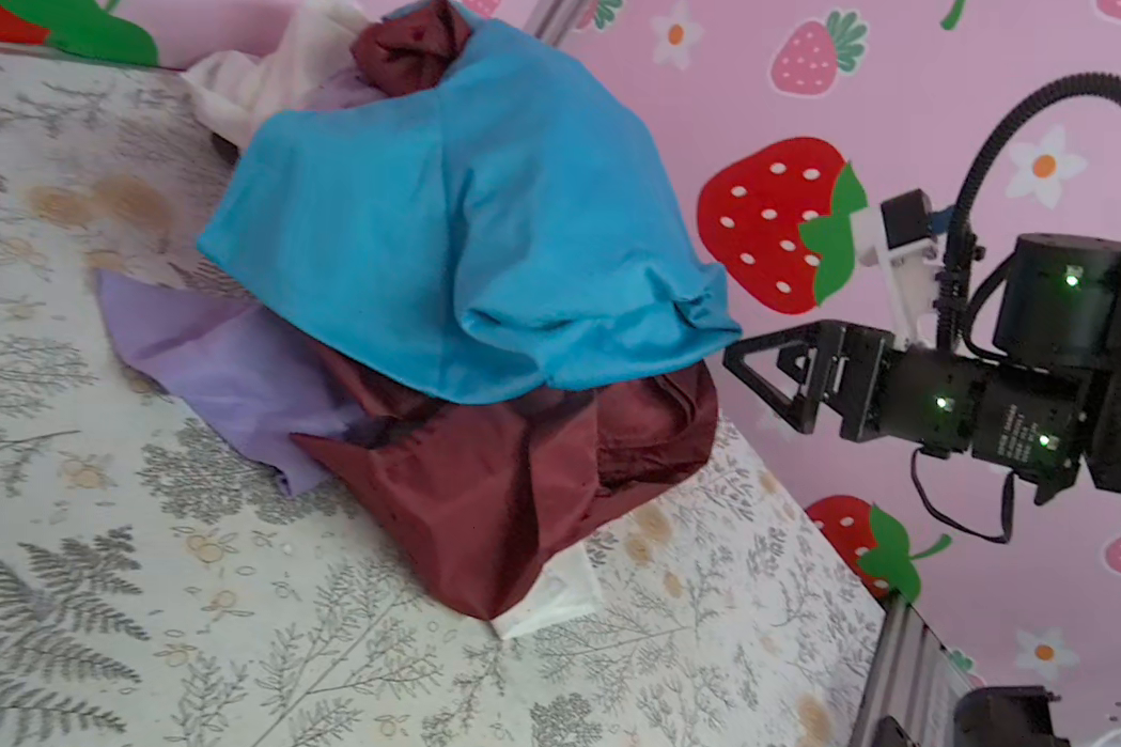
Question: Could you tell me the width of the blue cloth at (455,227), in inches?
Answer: 8.8 inches

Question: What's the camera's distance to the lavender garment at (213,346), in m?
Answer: 0.378 meters

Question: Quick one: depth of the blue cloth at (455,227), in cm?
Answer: 38.6 centimeters

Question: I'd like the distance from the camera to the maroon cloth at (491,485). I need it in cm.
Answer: 39.1 centimeters

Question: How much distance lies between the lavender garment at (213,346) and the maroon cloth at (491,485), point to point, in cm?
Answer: 16.0 centimeters

